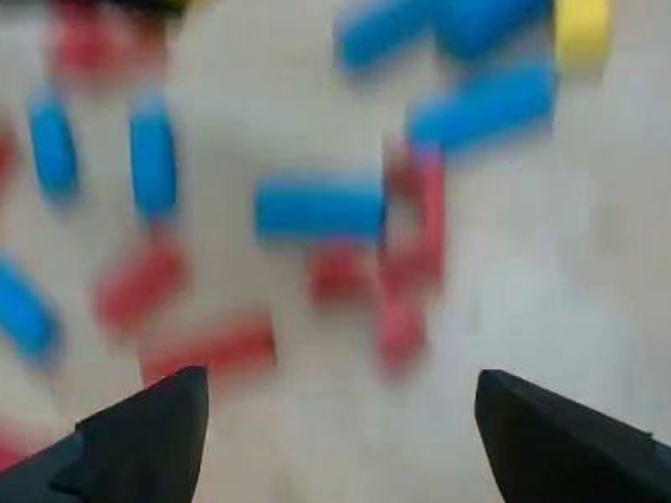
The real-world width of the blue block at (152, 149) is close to 0.030 m.
